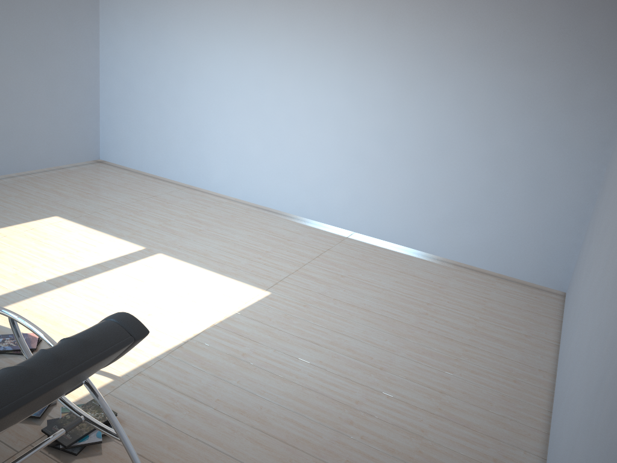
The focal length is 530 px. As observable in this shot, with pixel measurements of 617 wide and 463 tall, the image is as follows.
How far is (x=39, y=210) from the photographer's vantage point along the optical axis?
562cm

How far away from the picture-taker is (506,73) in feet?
16.5

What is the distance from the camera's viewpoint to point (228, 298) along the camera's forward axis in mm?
4340

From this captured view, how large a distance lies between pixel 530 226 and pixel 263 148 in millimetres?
3114

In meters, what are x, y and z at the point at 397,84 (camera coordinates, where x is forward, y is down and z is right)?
(5.51, -1.52, 0.92)

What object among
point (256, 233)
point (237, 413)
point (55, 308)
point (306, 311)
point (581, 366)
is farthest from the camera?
point (256, 233)

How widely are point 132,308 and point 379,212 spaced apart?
2983mm

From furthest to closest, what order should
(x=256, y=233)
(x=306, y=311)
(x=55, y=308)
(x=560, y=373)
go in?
(x=256, y=233)
(x=306, y=311)
(x=55, y=308)
(x=560, y=373)

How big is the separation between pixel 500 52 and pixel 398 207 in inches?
72.2

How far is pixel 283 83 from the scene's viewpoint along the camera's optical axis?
6.10m

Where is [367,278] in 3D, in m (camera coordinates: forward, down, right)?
(5.07, 0.44, 0.56)

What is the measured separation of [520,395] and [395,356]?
86cm

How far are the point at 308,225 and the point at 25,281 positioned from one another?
3.11 metres

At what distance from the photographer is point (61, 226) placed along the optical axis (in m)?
5.28

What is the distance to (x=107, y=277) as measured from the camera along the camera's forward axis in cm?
441

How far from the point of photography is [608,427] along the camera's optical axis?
5.54 ft

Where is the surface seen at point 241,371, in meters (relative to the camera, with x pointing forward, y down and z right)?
(3.43, 0.90, -0.43)

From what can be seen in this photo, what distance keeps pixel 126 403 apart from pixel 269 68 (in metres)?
4.26

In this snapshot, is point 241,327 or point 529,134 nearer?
point 241,327

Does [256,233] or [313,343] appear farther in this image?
[256,233]

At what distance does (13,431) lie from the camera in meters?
2.71

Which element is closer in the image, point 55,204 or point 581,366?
point 581,366

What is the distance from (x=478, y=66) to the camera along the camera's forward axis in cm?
512
